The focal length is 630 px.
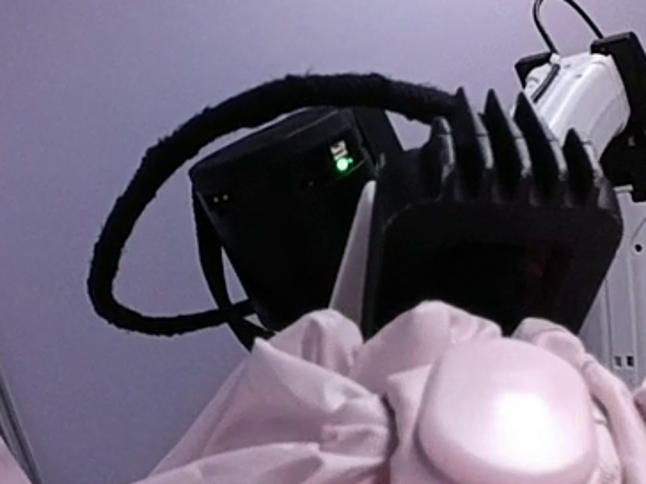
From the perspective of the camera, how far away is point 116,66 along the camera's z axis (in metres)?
0.706

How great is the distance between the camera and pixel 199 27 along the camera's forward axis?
0.684 metres

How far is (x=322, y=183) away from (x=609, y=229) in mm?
109

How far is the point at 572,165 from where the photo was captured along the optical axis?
0.085 metres

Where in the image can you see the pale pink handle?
(508, 419)

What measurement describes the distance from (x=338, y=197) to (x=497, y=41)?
53.1 cm

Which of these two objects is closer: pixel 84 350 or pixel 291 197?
pixel 291 197

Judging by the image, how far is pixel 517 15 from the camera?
2.068 ft

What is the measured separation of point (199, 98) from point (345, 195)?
55.4cm

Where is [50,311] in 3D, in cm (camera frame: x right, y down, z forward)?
(-35.9, 9.0, 77.1)

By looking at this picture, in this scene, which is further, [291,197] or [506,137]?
[291,197]

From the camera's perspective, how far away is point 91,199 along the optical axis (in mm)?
737

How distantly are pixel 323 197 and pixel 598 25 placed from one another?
57.6cm

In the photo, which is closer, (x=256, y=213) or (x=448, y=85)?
(x=256, y=213)

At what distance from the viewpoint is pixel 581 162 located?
8.5 cm

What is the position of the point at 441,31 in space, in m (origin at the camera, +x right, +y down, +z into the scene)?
(0.127, -0.229, 0.647)

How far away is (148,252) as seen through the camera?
735mm

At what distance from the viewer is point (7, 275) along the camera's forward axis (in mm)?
774
